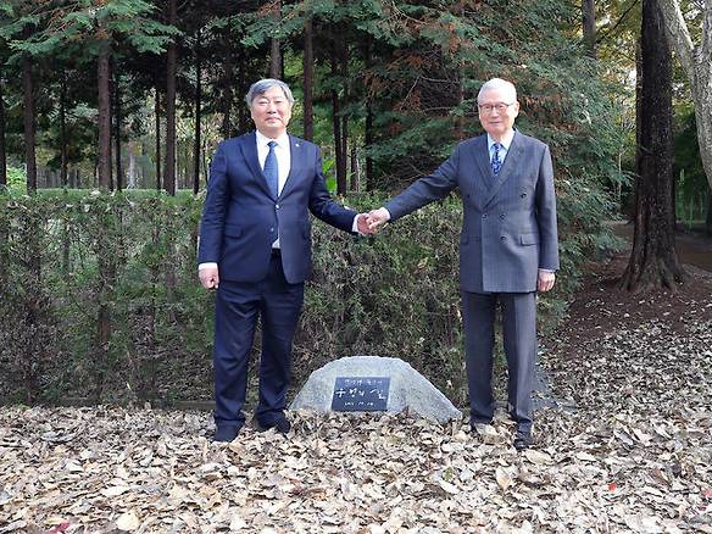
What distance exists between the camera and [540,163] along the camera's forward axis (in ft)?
13.7

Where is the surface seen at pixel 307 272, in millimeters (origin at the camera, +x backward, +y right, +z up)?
(-4441, -285, -32)

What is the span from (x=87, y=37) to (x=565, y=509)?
8.92m

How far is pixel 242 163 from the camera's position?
4250 millimetres

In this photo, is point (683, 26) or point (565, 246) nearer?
point (683, 26)

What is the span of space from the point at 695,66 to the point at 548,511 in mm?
3286

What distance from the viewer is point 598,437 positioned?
439 cm

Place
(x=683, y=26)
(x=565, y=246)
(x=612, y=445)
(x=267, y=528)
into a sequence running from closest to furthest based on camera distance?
(x=267, y=528)
(x=612, y=445)
(x=683, y=26)
(x=565, y=246)

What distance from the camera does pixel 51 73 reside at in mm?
14788

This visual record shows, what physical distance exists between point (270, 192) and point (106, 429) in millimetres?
2078

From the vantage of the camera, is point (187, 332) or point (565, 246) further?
point (565, 246)

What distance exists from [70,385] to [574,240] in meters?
5.69

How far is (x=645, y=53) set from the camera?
12.9 m

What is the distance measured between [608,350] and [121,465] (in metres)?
7.61

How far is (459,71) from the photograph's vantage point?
8.91 m

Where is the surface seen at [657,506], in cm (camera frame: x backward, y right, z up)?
(-345, 140, -111)

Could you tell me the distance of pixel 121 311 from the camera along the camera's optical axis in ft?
19.1

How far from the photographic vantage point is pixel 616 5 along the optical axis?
17.5 metres

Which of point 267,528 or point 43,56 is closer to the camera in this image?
point 267,528

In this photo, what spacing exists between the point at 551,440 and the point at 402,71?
610 centimetres

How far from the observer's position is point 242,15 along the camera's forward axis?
9.83 m

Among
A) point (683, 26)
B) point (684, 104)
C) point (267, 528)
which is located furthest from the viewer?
point (684, 104)

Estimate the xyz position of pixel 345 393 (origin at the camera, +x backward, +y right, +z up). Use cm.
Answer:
(-496, -7, -84)
